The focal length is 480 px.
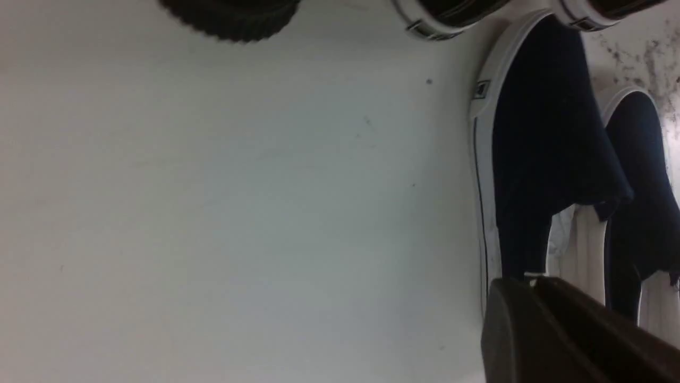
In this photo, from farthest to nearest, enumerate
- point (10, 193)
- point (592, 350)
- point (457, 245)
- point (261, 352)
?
point (457, 245), point (261, 352), point (10, 193), point (592, 350)

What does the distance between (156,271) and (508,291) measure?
0.823 ft

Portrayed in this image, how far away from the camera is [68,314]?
0.286 meters

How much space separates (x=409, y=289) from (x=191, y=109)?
0.204 meters

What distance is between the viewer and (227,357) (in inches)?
12.49

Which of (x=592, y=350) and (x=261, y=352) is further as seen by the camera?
(x=261, y=352)

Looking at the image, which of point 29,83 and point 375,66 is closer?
point 29,83

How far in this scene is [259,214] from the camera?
32.7 cm

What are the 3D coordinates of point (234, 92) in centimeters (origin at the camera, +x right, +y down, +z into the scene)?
(-7.3, -7.0, 32.4)

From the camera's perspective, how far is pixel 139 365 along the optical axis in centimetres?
29.8

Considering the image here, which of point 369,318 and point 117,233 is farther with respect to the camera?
point 369,318

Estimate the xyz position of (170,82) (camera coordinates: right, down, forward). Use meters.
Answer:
(-0.110, -0.074, 0.309)

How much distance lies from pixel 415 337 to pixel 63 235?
0.821ft

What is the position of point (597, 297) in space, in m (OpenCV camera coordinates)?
(0.186, 0.073, 0.351)

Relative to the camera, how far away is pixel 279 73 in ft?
1.099

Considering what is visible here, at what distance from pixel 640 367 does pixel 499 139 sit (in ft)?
0.978

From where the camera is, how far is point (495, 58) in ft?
1.233

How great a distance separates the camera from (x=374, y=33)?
0.361 m

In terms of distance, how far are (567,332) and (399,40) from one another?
311 millimetres

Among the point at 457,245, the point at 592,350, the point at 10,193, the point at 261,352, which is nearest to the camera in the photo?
the point at 592,350

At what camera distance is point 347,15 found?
0.354m

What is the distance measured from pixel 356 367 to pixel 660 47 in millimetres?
428

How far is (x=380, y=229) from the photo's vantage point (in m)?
0.360
